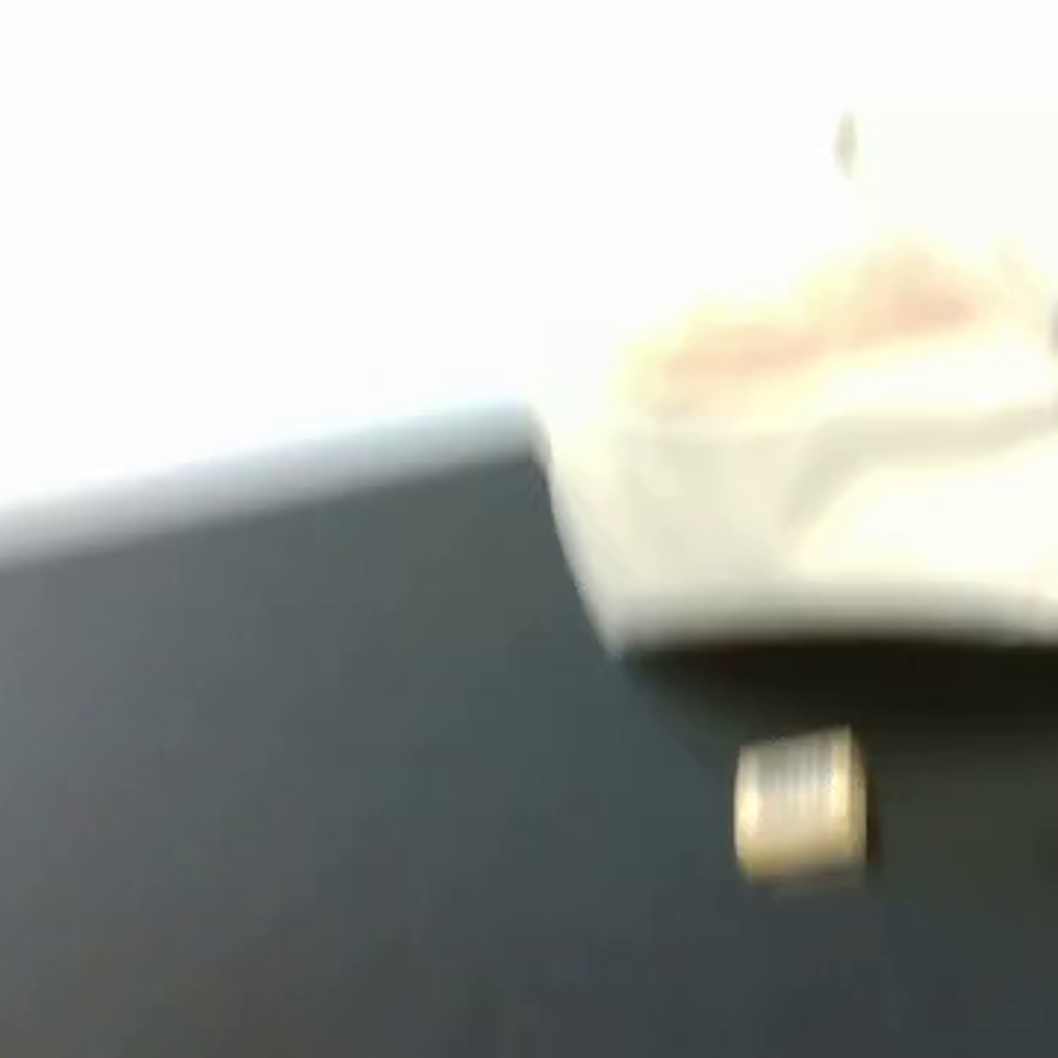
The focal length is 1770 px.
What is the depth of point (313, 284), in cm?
66.2
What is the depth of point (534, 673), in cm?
48.7
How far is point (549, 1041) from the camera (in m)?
0.388
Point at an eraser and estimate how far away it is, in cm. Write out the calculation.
Location: (803, 803)
Opposite edges: (734, 815), (866, 796)
Apparent size = √((866 − 734)² + (815 − 796)²) = 133 px
Actual size ≈ 3.2 cm
Depth = focal length × actual size / apparent size = 1770 × 3.2 / 133 = 42.6 cm
